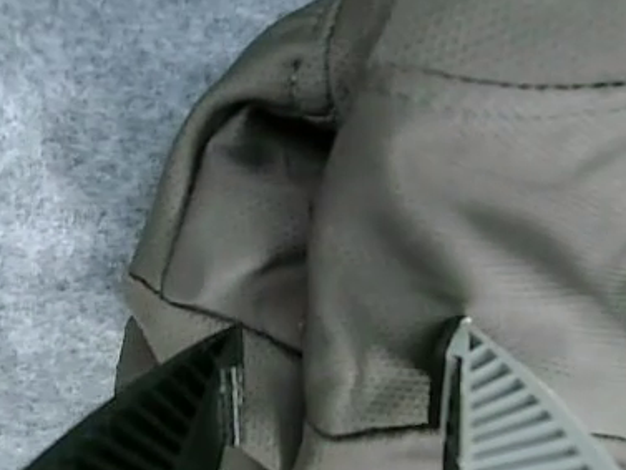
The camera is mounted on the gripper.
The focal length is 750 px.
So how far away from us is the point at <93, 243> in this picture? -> 16.6 cm
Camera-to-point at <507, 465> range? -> 9.3 cm
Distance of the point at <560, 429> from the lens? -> 10.0 cm
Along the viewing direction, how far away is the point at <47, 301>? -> 17.3 cm
